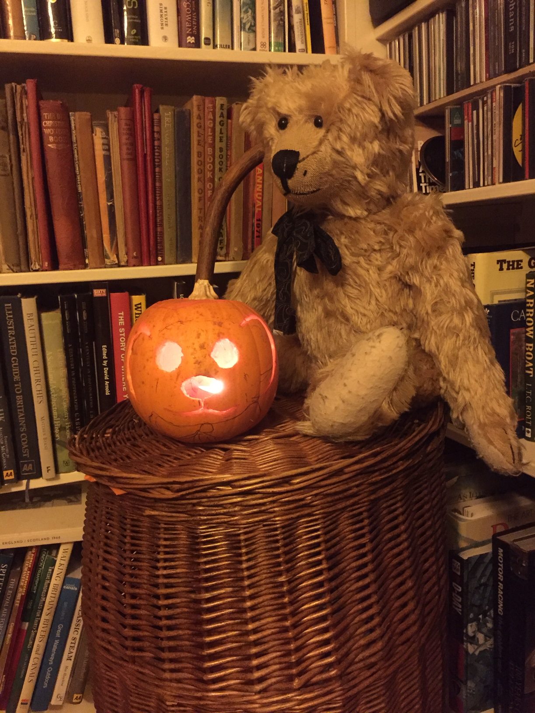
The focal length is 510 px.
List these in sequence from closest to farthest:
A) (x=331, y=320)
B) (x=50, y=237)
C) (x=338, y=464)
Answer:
(x=338, y=464) < (x=331, y=320) < (x=50, y=237)

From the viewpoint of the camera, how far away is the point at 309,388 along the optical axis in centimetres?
68

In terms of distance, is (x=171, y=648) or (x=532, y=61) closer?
(x=171, y=648)

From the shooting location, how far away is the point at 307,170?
60cm

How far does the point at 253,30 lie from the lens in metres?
0.92

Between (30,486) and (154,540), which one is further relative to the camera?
(30,486)

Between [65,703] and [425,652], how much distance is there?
2.47 ft

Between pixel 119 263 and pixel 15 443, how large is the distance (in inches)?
14.5

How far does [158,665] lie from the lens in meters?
0.55

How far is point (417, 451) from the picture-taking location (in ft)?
1.99

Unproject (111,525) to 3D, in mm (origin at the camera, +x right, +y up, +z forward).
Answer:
(-183, -198, 595)

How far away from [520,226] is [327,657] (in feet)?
3.10

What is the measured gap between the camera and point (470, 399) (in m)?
0.59

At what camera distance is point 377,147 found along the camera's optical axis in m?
0.61

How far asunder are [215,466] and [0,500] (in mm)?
729

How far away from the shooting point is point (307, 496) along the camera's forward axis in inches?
20.6

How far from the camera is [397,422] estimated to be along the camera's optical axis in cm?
65

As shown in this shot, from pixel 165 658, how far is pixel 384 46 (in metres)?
1.16

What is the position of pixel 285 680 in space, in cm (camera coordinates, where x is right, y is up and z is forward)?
(2, -34, 54)

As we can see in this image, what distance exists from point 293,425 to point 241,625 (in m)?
0.23

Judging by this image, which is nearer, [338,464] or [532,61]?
[338,464]

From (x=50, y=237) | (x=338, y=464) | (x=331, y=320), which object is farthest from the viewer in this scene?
(x=50, y=237)

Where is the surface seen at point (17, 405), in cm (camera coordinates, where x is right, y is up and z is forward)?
(-43, -9, 88)
